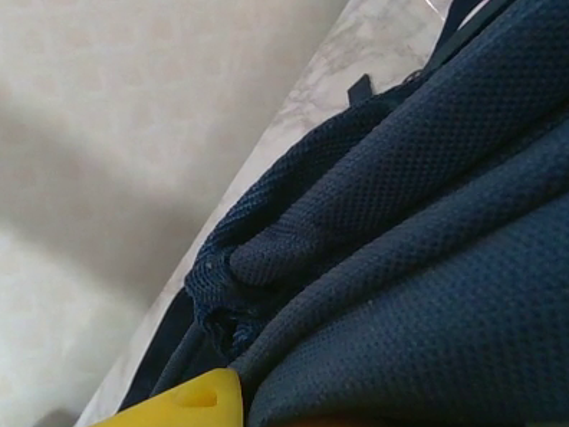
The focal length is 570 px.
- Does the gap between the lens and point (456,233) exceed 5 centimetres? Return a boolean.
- True
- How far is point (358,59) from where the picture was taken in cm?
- 55.6 centimetres
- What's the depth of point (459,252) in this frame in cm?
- 6.6 centimetres
